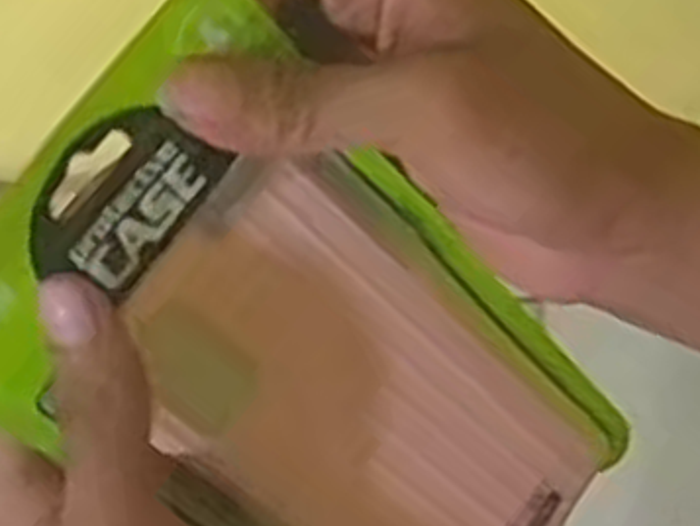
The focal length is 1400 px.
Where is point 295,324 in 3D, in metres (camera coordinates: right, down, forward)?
(-0.014, 0.016, 0.353)

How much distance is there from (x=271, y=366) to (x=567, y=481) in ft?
0.372

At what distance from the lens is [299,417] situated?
36.1 cm

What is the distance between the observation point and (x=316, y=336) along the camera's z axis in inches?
14.09

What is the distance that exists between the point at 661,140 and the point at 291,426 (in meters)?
0.120

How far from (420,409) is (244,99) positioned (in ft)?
0.351

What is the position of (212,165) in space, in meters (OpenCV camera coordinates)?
(-0.033, -0.023, 0.334)

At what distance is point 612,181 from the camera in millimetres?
339

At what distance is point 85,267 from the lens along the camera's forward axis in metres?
0.323

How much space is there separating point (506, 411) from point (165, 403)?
107 mm

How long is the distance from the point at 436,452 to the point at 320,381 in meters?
0.046

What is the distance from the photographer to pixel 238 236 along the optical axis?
13.33 inches

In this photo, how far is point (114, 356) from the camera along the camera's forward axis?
0.993 feet

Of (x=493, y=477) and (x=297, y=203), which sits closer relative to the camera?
(x=297, y=203)

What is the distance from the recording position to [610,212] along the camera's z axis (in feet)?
1.117

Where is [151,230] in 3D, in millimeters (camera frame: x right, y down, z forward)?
(-46, -8, 328)

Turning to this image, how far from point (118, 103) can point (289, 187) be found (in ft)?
0.153

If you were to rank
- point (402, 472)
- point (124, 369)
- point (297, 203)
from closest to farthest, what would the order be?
point (124, 369) → point (297, 203) → point (402, 472)

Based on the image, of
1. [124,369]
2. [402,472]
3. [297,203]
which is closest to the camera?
[124,369]

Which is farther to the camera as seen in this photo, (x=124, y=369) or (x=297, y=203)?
(x=297, y=203)

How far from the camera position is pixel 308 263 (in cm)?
35.1

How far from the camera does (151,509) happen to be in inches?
11.94
